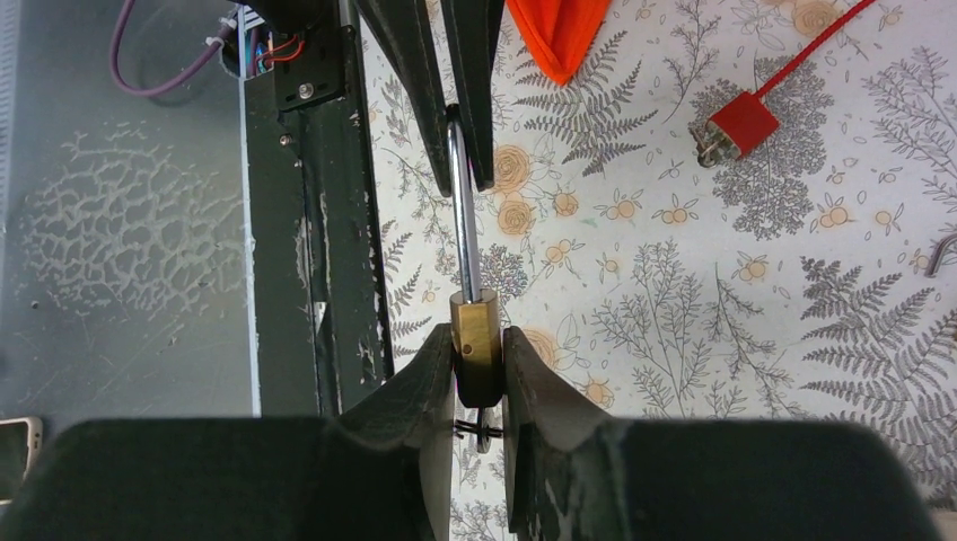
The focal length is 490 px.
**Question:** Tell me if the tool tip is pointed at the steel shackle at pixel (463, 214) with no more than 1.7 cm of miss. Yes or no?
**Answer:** no

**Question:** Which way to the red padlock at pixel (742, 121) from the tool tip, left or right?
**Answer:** right

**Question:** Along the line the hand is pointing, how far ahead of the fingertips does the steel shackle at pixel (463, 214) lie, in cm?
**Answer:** 1.2 cm

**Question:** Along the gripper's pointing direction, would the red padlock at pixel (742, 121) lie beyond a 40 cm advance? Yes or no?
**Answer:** no

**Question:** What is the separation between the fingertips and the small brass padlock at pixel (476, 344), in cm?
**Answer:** 3.0 cm

